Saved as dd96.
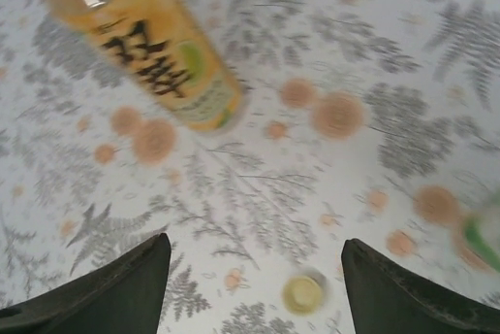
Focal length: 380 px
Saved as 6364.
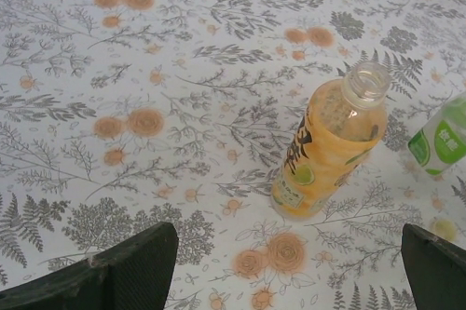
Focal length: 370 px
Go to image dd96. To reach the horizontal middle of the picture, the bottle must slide right.
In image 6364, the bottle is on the right.
